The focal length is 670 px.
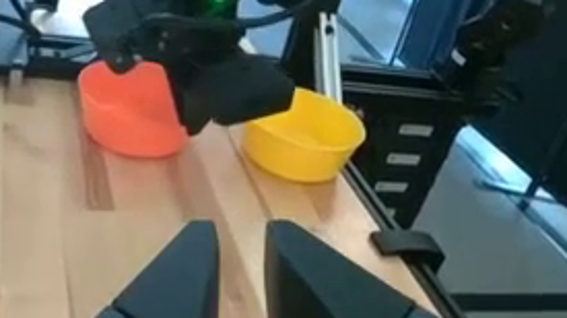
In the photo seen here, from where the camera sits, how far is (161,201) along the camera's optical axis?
54.9 centimetres

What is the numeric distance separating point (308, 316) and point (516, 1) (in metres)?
0.81

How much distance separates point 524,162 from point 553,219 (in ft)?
0.95

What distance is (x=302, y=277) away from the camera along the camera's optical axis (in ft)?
0.28

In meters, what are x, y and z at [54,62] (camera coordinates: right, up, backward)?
(-0.240, 0.100, -0.669)

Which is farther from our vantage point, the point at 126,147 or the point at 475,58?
the point at 475,58

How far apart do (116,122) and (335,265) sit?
19.62 inches

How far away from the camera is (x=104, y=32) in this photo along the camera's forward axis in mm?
451

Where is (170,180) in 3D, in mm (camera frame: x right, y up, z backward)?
(-100, -19, -577)

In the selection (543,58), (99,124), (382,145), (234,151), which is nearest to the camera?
(99,124)

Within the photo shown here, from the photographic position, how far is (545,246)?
8.311 feet

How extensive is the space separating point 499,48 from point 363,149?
20.5cm

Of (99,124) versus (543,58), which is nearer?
(99,124)

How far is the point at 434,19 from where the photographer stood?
3318 millimetres

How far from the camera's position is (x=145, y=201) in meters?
0.54

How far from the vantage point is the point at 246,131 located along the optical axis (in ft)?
2.12

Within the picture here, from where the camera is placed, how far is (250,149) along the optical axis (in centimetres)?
64.1

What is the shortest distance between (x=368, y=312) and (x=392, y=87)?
79.3 cm

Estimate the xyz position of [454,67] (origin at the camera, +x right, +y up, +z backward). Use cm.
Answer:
(21.4, 11.9, -89.5)

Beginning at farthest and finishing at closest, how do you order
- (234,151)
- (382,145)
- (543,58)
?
(543,58) > (382,145) > (234,151)

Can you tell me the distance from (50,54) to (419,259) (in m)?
0.41

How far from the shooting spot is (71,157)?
0.56m

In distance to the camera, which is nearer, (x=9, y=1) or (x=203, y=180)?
(x=203, y=180)
